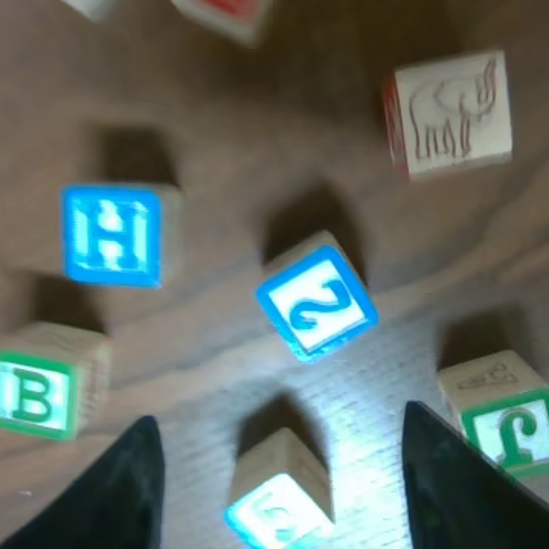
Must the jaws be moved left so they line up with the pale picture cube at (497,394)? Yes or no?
No

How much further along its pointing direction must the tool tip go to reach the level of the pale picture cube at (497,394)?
59 millimetres

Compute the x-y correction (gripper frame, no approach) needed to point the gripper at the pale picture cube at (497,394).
75 millimetres right, 32 millimetres down

